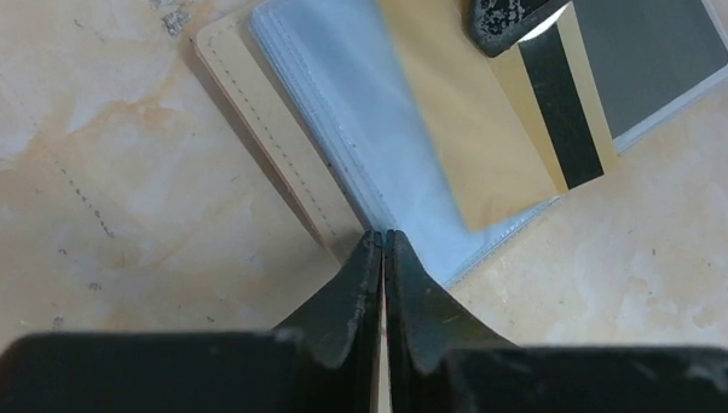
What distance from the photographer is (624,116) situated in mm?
164

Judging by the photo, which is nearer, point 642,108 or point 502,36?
point 502,36

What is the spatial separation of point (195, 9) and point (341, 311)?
10.0 centimetres

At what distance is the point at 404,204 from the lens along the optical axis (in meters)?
0.152

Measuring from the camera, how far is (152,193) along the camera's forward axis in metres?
0.143

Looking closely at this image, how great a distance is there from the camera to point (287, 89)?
0.144 metres

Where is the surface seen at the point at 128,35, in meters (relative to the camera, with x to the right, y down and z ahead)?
(-0.063, -0.046, 0.140)

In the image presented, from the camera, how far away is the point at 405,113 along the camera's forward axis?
0.495 feet

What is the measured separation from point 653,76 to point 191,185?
0.493 ft

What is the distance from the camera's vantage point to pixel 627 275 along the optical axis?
0.183 m

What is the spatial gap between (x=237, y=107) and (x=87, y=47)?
0.136ft

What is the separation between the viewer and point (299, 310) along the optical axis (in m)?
0.092

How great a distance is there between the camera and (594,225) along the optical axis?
179 mm

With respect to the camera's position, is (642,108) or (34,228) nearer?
(34,228)

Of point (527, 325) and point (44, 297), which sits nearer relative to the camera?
point (44, 297)

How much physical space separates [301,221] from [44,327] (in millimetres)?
70

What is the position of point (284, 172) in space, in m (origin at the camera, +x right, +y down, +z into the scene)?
(-0.022, -0.010, 0.148)

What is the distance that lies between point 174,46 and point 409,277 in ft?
0.301

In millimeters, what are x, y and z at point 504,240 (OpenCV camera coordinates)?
(45, 11, 166)

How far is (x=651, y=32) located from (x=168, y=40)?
152mm

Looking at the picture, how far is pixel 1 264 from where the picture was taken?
134mm
